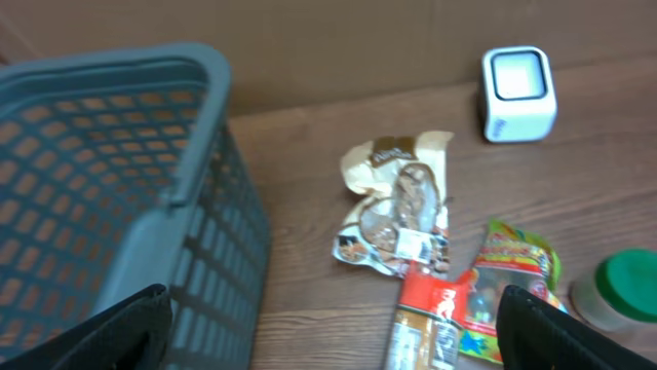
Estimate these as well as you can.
### Which edge of the packet at [393, 231], right or left as the camera sees it, should a person grab to hold it at the end farthest from the gripper? Return JSON.
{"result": "right"}

### If a perception system reported the green-lidded jar's side relative to the gripper in the camera view without error, which side would it report, left or right? Return JSON.
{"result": "right"}

### Suppose a pointer is wrongly resting on the green-lidded jar instead of the packet at [393, 231]. To fix it, should it slide left or right in the picture? Return JSON.
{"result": "left"}

### Rejecting the object shown higher in the frame, which of the packet at [393, 231] or the barcode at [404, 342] would be chosen? Return JSON.
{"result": "the barcode"}

### In the camera view, which side of the barcode, right or left, faces toward the gripper? Return JSON.
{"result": "left"}

